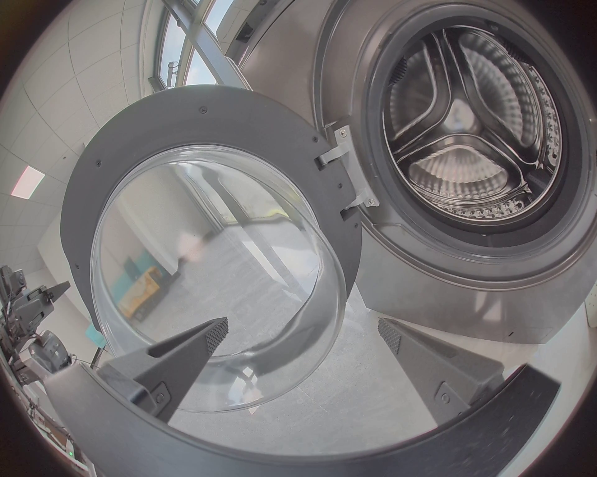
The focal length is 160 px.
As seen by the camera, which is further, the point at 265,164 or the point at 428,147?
the point at 428,147

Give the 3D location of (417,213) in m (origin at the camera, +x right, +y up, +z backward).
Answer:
(0.182, 0.038, -0.214)

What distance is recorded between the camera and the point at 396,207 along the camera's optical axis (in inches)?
8.69

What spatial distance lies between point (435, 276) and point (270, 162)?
33.0 cm

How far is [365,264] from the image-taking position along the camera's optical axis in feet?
1.146

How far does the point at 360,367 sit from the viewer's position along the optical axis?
368mm

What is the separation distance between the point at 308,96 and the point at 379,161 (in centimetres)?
13.3

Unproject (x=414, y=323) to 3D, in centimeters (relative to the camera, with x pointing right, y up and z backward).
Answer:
(33.6, -24.7, -37.3)

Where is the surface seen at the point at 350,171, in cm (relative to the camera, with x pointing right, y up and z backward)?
(7.7, 10.1, -22.8)

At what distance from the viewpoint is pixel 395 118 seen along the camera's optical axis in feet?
1.115

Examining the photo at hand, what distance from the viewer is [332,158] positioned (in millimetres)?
196

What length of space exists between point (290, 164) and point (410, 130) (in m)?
0.402

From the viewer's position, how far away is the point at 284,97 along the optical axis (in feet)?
0.646

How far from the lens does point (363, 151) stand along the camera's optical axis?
0.197 meters

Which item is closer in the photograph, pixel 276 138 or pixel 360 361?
pixel 276 138

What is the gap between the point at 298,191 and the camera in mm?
196

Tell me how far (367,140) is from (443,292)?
309 millimetres

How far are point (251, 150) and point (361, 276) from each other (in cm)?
37.3

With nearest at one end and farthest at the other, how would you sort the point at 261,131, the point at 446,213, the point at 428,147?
the point at 261,131 < the point at 446,213 < the point at 428,147

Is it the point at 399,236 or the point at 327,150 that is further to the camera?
the point at 399,236

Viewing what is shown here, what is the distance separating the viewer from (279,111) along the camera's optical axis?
161 millimetres

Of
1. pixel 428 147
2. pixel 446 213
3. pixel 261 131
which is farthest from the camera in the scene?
pixel 428 147

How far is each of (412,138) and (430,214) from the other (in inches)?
10.76
